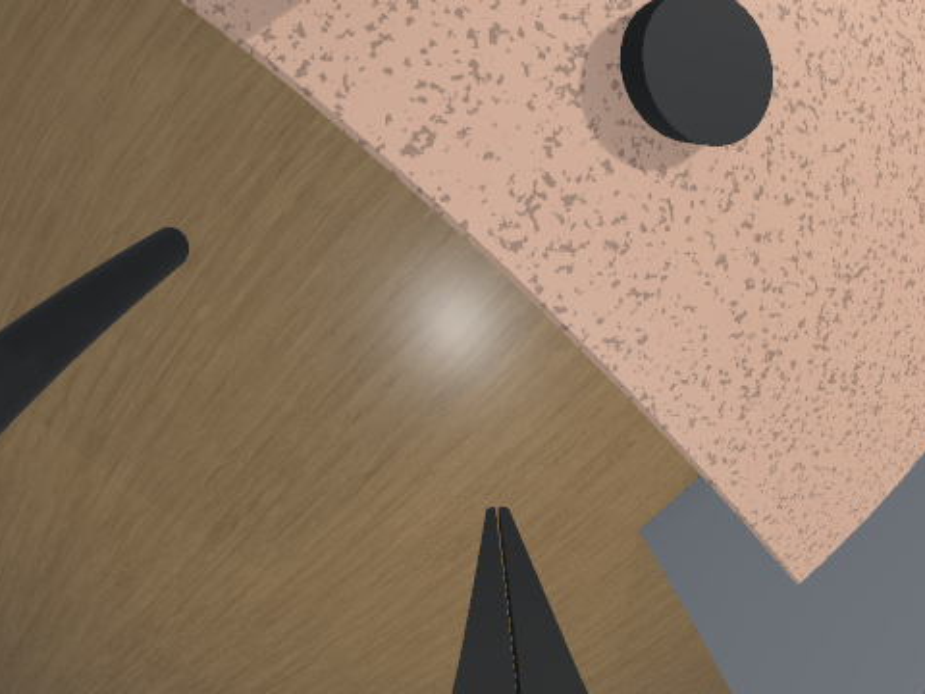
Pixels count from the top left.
what's the side-to-side gap from the fingers to the cap at <696, 70>
(A) left: 4.6 cm (B) right: 4.6 cm

B

How far to the left or right of where the gripper is pointing is the surface at <640, 216>?
(A) right: 3.8 cm (B) left: 3.8 cm

A

How far does the TCP still need to travel forward to reach the level of the cap at <696, 70>?
(A) 3.2 cm (B) 0.3 cm (C) 0.7 cm (D) 1.5 cm

A

gripper to the surface at <448, 66>: go left or go right?
(A) right (B) left

B

How far ahead of your fingertips is the surface at <893, 214>, counting only the way the gripper faces?
(A) 4.9 cm (B) 3.0 cm

A

By how much, and which way, is the surface at <893, 214> off to the side of the gripper?
(A) right: 15.4 cm (B) left: 15.4 cm

A

distance camera the surface at <640, 216>
(A) 6.3 cm (B) 2.9 cm (C) 13.7 cm (D) 1.3 cm

C

